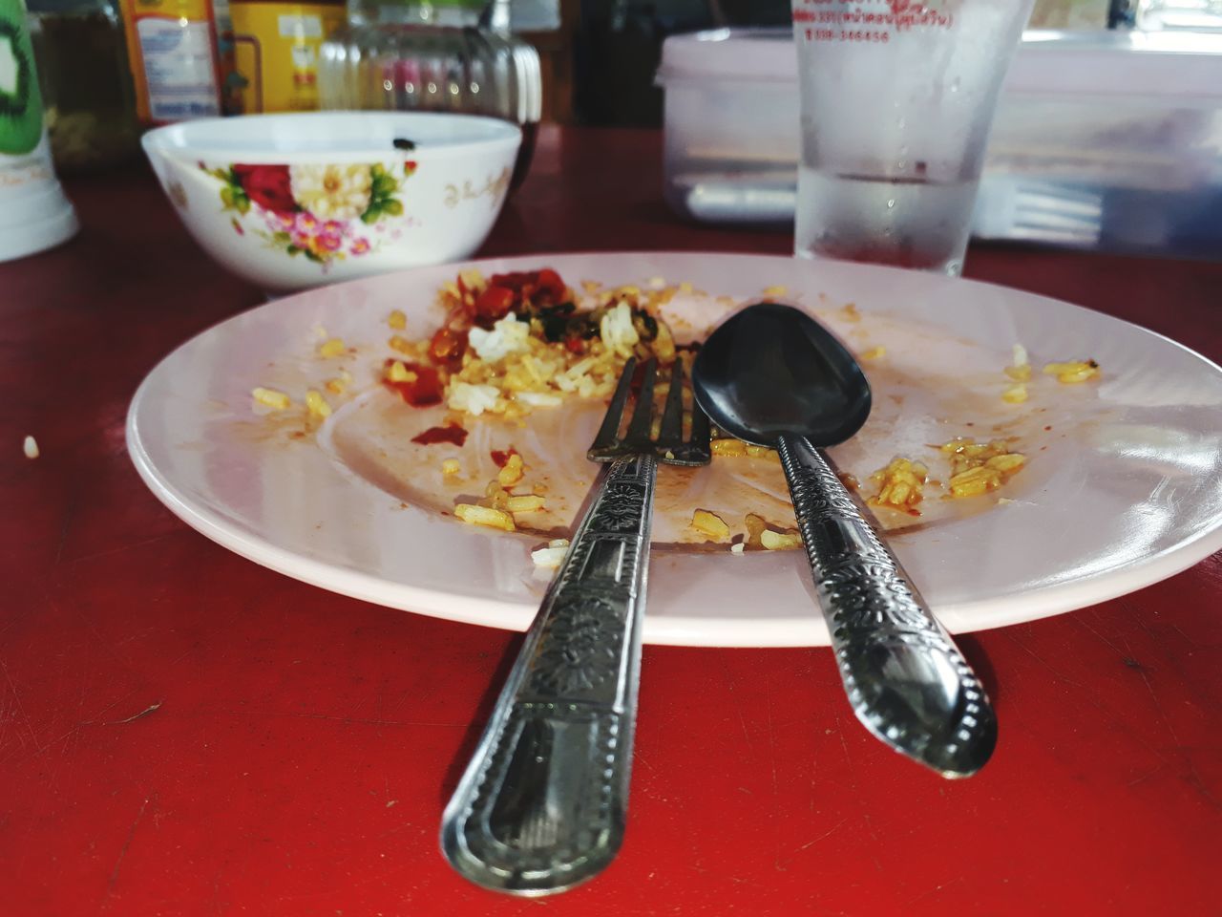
Q1. depth of the ceramic bowl located at 334,188
Tell me briefly.
A1. Roughly 410mm from the viewpoint.

Q2. Please tell me the depth of the plastic food container located at 731,123 as seen from the camera. Tell me briefly.
A2. 551mm, roughly.

Q3. how far is it the stainless steel fork located at 573,679 to the ceramic bowl located at 334,188
Tell me briefly.
A3. Estimated: 253mm.

Q4. Which object has the greater depth, the stainless steel fork or point 1153,74? Tell me briefly.
A4. It's point 1153,74.

Q5. which is nearer, point 1055,182 or point 786,624
Tell me briefly.
A5. Point 786,624 is in front.

Q6. Is point 1148,142 nearer than 940mm to the camera or not? (yes/no)
A6. yes

Q7. Distance between the plastic food container located at 731,123 and point 786,624 please
Tell me briefly.
A7. Looks like 377mm.

Q8. Straight-line distance, point 1148,142 to point 1055,182? Tell me briefly.
A8. Just about 39mm.

